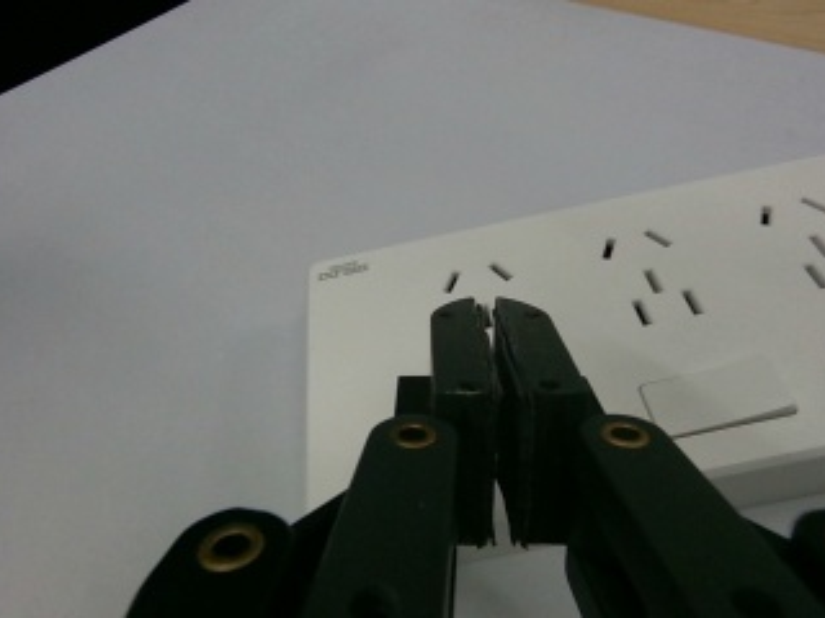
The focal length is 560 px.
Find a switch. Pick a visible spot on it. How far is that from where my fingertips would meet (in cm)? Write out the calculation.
Where the fingertips would meet: pixel (479, 341), depth ≈ 11.2 cm
Switch: pixel (730, 395), depth ≈ 12.1 cm
Forward = object depth - fingertip depth = 12.1 - 11.2 = 0.9 cm
Right of the fingertips ≈ 5.5 cm
Down from the fingertips ≈ 1.2 cm
Straight-line distance = √(forward² + right² + down²) = √(0.9² + 5.5² + 1.2²) = 5.7 cm
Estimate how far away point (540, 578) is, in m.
0.12
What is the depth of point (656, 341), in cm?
13.3
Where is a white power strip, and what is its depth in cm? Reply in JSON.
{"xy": [759, 297], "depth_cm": 13.6}
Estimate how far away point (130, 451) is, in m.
0.17
